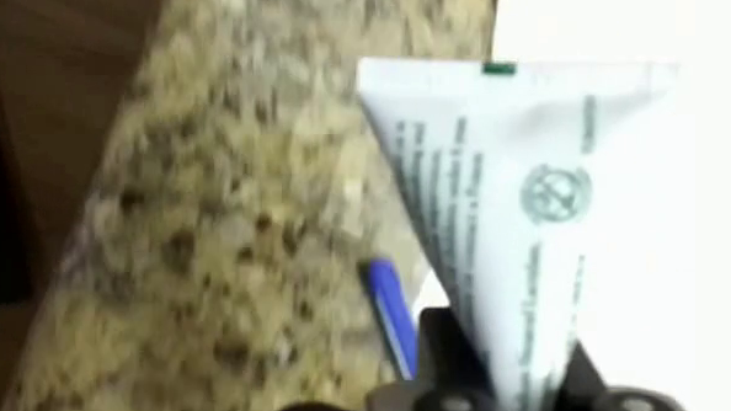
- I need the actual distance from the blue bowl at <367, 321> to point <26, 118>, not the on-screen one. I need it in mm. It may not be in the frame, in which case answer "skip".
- skip
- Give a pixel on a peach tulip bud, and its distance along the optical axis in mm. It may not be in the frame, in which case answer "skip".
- skip
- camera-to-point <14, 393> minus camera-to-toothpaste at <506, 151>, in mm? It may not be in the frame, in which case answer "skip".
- 161 mm.
